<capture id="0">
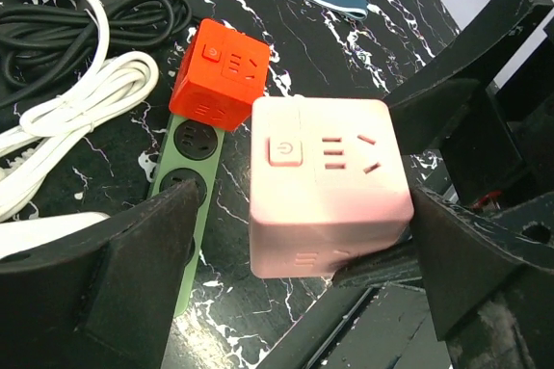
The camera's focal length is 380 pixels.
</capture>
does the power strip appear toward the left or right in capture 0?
Left.
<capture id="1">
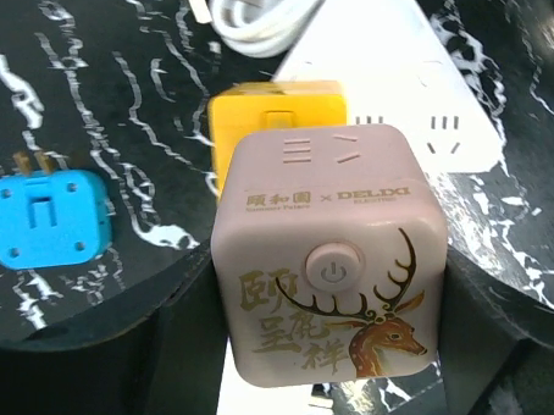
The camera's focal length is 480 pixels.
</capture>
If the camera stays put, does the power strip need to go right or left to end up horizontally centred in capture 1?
Left.
